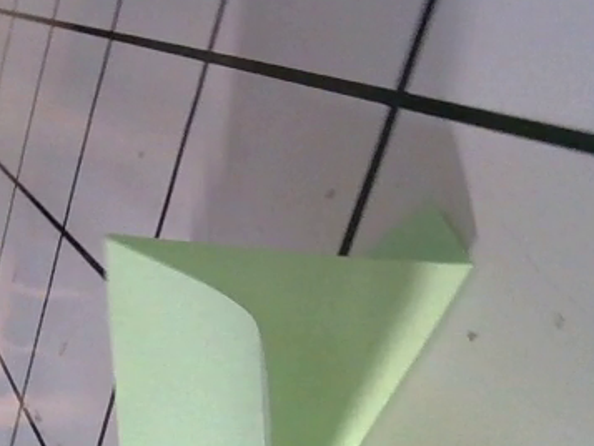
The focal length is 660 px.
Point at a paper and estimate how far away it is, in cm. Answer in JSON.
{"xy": [292, 383], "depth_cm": 13.9}
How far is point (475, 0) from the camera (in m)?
0.146
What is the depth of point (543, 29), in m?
0.132
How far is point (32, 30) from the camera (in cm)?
42.5
